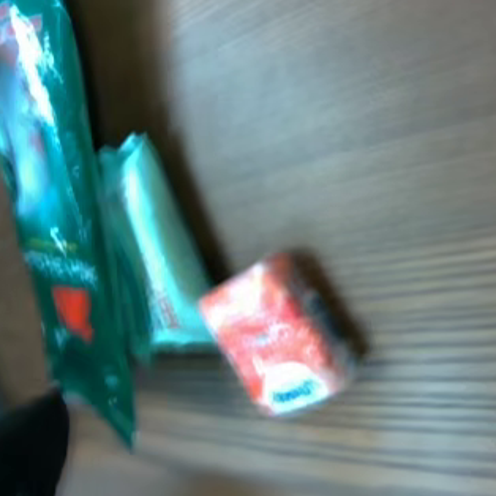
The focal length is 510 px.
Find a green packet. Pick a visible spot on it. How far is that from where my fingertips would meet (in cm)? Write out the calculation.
Where the fingertips would meet: pixel (313, 420), depth ~ 9.5 cm
Green packet: pixel (149, 232), depth ~ 27.4 cm
Ahead = object depth - fingertip depth = 27.4 - 9.5 = 17.9 cm
Right of the fingertips ~ -8.8 cm
Down from the fingertips ~ -3.4 cm
Straight-line distance = sqrt(ahead**2 + right**2 + down**2) = sqrt(17.9**2 + (-8.8)**2 + (-3.4)**2) = 20.2 cm
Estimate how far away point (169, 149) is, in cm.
28.4
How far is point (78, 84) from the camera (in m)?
0.254
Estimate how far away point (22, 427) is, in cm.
8.0
